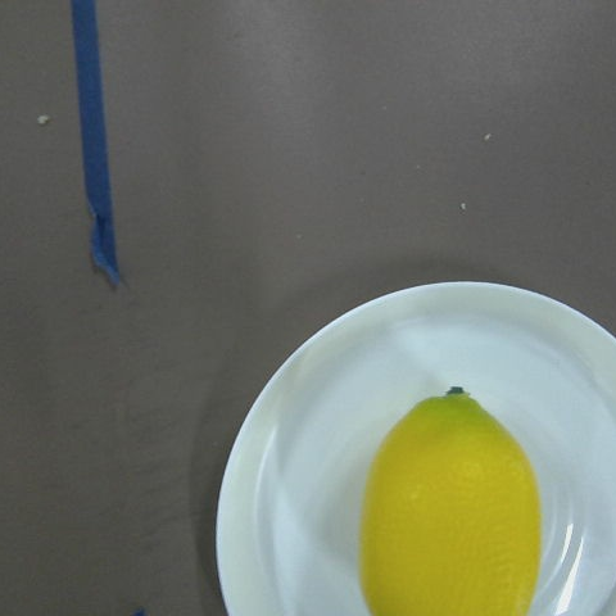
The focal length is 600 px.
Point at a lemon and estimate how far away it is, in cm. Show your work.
Position in the image: (451, 516)
Edges: (365, 501), (538, 501)
Span in the image = 538 - 365 = 173 px
Real span ≈ 5.8 cm
Distance from the camera = focal length × real span / span in the image = 600 × 5.8 / 173 = 20.1 cm
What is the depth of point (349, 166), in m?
0.245
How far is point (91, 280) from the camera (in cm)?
23.8
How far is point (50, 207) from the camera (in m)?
0.237
